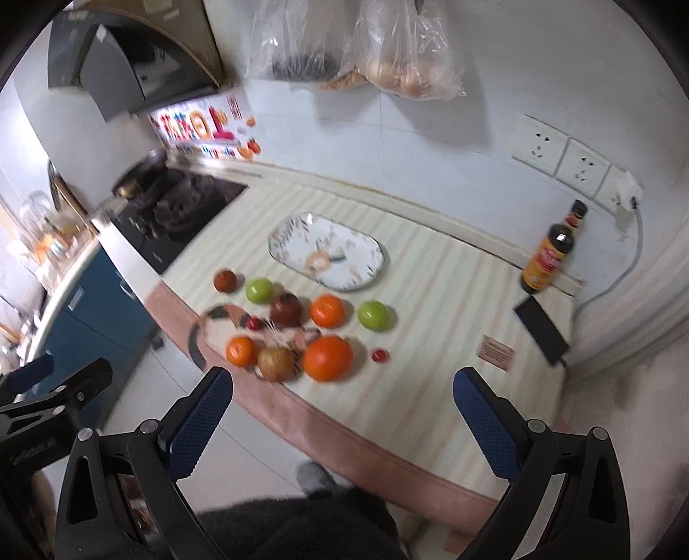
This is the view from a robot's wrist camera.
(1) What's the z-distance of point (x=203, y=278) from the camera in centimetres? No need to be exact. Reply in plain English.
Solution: 61 centimeters.
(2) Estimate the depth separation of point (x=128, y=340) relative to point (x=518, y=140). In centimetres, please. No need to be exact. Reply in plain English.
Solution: Roughly 89 centimeters farther from the camera.
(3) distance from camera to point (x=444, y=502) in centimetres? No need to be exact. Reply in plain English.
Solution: The camera is 32 centimeters from point (x=444, y=502).
